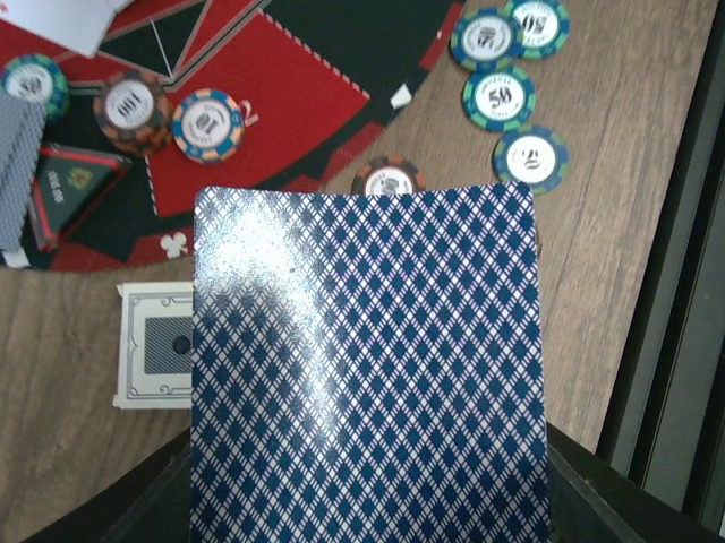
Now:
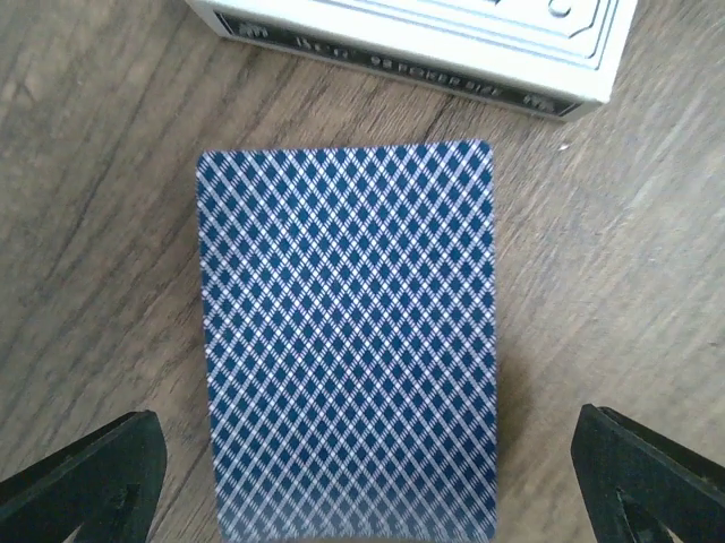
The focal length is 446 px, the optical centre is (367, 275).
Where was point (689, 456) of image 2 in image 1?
on the gripper
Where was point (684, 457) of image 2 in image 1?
on the gripper
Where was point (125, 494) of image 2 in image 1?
on the gripper
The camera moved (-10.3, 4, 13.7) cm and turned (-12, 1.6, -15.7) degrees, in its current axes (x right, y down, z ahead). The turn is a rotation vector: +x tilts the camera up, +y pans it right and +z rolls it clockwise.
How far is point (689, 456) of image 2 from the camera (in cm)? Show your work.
Same point in image 1: it moves with the camera, so can't triangulate
Depth by eye ≈ 6.8 cm
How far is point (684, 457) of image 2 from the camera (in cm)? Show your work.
Same point in image 1: it moves with the camera, so can't triangulate
Depth by eye ≈ 6.8 cm
